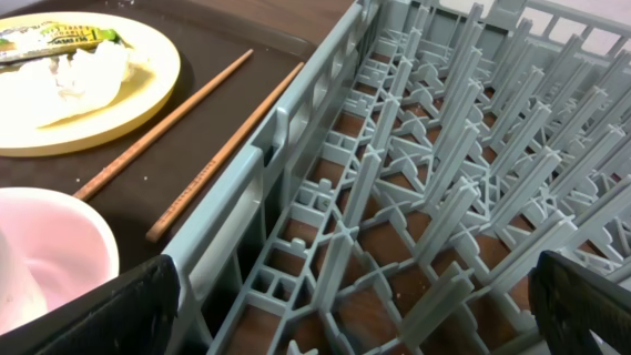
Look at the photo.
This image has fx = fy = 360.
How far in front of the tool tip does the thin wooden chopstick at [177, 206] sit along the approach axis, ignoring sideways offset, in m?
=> ~0.135 m.
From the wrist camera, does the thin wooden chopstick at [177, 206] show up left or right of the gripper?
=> Left.
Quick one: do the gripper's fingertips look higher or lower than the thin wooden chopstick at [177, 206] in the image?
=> Lower.
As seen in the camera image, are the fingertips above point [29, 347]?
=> Yes.
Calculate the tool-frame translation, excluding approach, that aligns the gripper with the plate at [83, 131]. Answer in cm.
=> Left 20.6 cm, down 2.8 cm.
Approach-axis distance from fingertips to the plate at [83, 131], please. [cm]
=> ~18.4 cm.
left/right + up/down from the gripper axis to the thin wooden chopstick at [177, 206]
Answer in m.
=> Left 0.117 m, down 0.064 m.
